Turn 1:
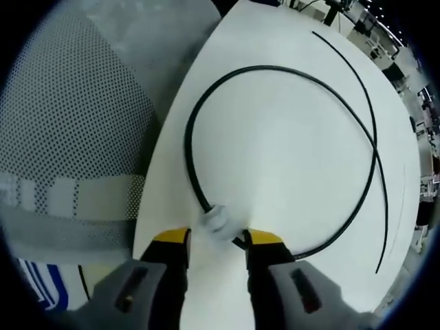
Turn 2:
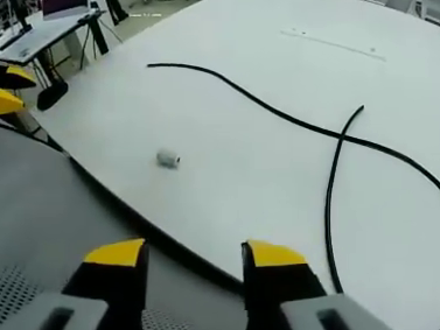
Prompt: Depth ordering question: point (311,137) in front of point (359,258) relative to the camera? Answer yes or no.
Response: no

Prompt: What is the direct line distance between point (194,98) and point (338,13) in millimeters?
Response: 668

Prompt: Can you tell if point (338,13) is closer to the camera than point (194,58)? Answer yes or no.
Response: no

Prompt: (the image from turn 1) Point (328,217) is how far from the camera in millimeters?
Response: 123

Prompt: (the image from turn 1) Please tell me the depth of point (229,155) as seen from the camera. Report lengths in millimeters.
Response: 132

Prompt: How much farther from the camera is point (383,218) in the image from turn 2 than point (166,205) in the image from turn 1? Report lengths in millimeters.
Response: 130

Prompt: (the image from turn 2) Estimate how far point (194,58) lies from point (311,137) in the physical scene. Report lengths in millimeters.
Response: 348

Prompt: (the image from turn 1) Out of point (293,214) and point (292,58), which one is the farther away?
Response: point (292,58)

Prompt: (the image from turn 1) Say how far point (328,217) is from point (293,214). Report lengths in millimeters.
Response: 52

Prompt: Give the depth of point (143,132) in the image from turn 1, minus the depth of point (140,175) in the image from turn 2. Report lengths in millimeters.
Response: -199

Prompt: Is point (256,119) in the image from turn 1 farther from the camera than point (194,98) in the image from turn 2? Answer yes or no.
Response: no

